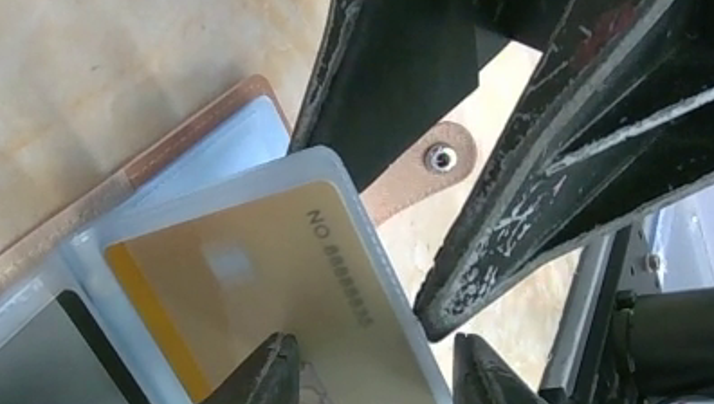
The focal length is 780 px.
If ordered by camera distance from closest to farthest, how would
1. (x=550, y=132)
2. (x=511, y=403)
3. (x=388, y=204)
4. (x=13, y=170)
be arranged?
(x=511, y=403)
(x=550, y=132)
(x=13, y=170)
(x=388, y=204)

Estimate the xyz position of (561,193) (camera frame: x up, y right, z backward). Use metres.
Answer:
(0.001, 0.039, -0.147)

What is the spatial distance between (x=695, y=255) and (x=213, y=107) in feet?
1.95

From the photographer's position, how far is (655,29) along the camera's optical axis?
140 millimetres

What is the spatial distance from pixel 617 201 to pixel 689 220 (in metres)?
0.59

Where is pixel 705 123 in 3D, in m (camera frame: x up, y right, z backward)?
(0.016, 0.071, -0.159)

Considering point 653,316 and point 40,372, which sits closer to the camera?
point 40,372

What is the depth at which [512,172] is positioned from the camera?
0.13 m

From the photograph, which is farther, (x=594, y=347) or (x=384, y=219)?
(x=594, y=347)

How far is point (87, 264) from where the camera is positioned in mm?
149

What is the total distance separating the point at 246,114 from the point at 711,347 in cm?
29.9

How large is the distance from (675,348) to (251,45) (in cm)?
29.7

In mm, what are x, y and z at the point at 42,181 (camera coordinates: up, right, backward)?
(4, -62, -156)

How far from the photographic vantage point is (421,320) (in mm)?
140

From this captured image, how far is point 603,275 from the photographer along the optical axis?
0.44 meters

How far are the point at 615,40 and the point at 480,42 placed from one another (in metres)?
0.06

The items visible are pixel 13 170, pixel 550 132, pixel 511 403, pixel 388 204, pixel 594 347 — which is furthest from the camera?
pixel 594 347

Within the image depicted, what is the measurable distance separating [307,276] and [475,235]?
0.03m

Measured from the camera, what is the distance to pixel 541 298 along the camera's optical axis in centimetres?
37.3

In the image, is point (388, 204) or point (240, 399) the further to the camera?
point (388, 204)

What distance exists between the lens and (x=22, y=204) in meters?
0.15

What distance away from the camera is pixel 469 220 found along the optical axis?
13.4 cm

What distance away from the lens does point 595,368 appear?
1.288 feet
